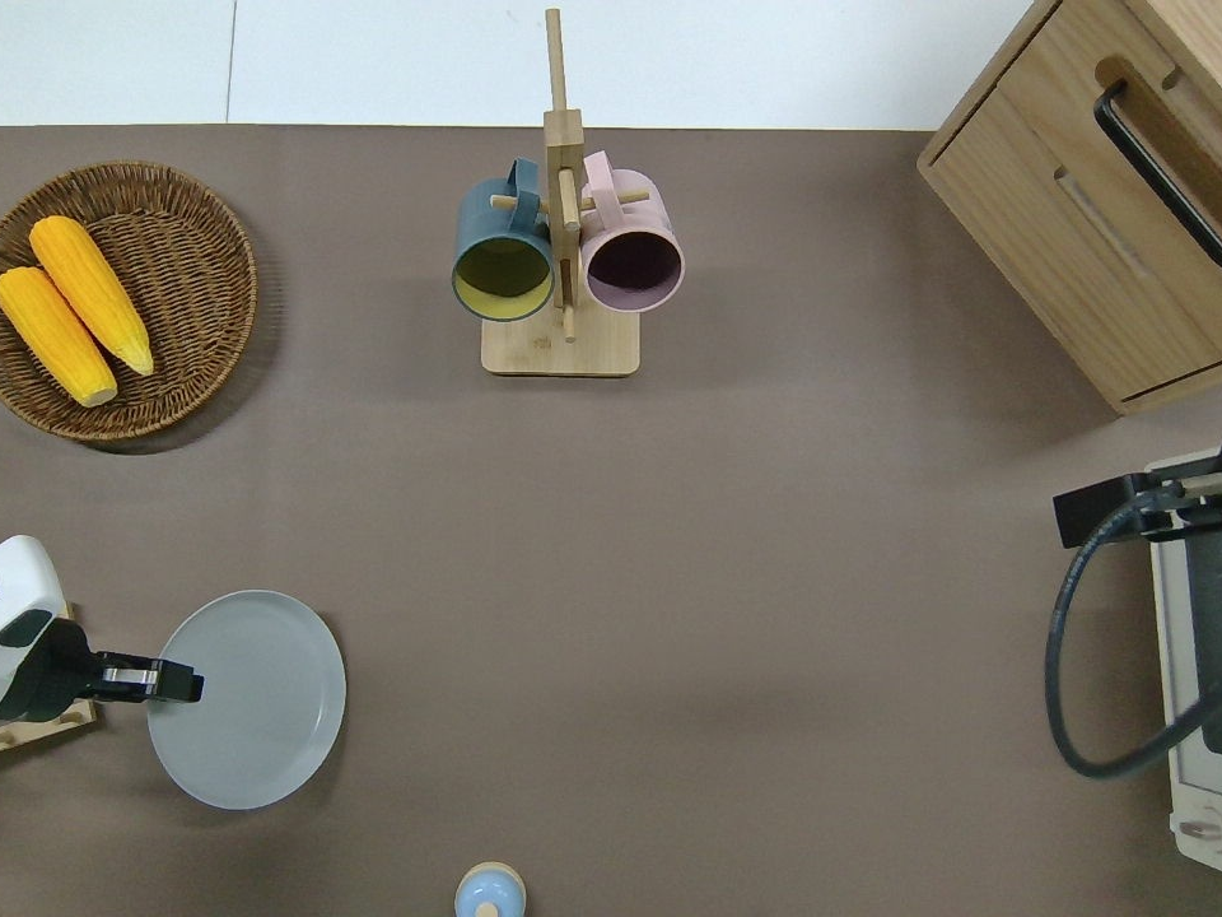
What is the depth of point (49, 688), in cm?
60.8
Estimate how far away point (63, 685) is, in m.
0.616
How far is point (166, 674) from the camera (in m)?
0.668
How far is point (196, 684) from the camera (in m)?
0.740
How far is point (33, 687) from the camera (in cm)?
59.9
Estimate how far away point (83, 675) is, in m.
0.628
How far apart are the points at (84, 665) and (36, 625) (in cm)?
6.9
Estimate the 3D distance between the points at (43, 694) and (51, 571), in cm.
9.3
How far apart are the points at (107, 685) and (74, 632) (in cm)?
4.5
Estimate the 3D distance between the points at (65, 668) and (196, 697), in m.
0.144
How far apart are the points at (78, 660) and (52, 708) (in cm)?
3.5
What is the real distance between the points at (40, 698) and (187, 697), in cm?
14.1
